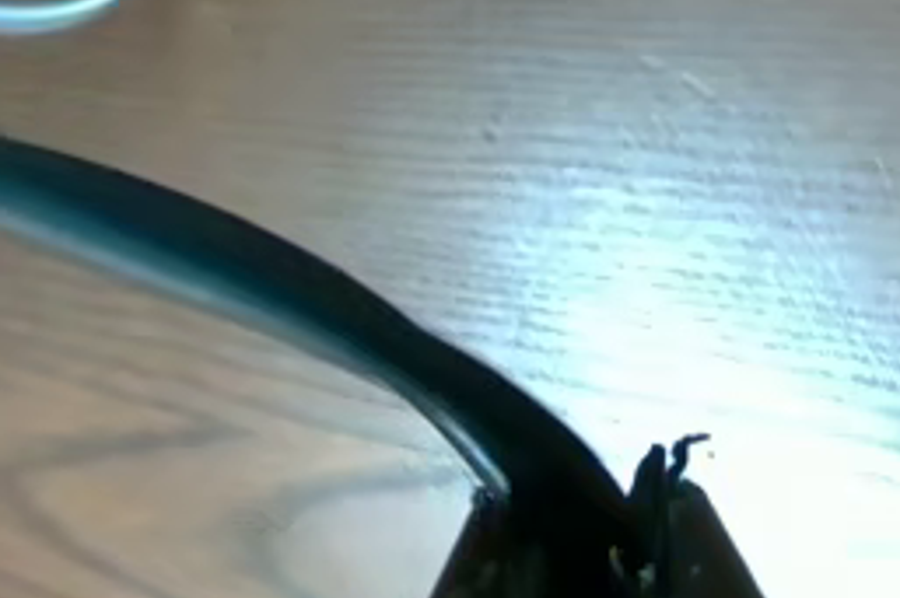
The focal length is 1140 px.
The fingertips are 7 in off the table.
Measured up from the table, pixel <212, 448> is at 0 in.
